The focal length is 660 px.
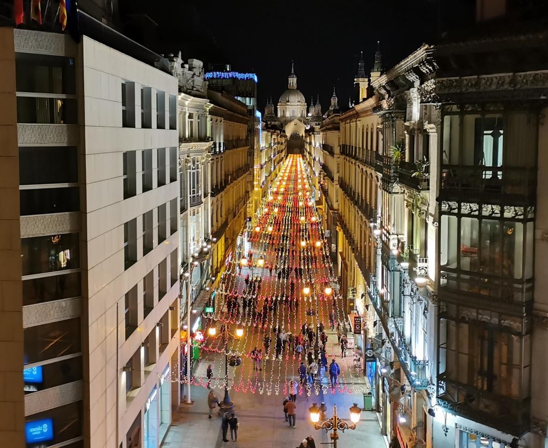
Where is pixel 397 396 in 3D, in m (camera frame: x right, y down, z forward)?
(4.83, 6.71, 25.69)

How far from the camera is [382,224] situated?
108 ft

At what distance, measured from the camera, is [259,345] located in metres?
41.6

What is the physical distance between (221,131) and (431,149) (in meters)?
30.9

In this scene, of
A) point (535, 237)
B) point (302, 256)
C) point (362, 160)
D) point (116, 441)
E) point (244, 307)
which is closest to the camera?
point (535, 237)

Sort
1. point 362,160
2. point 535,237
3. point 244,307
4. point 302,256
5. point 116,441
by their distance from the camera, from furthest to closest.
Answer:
point 302,256 → point 244,307 → point 362,160 → point 116,441 → point 535,237

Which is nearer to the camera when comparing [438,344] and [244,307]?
[438,344]

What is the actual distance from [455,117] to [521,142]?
214 centimetres

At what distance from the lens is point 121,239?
2177cm

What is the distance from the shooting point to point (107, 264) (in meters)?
20.2

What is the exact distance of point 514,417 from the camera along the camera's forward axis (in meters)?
16.9

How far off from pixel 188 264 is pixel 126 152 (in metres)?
13.4

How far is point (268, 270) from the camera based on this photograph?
213 feet

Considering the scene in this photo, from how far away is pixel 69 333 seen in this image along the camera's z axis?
18484 millimetres

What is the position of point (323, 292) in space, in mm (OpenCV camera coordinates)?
(4089, 5705, 54906)

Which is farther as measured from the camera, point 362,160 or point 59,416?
point 362,160

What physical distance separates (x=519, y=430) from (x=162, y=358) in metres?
15.9

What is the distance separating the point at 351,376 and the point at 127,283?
1771cm

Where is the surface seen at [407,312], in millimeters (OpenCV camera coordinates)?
(5208, 3454, 25703)

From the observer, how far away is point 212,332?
1388 inches

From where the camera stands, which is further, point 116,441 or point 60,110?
point 116,441

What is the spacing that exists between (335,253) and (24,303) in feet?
169

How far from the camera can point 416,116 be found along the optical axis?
24.4m
